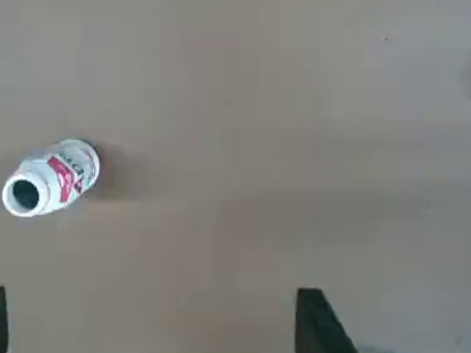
The distance from the gripper fingertips to the white bottle located at 53,178 is what?
The distance from the fingertips to the white bottle located at 53,178 is 32.1 cm.

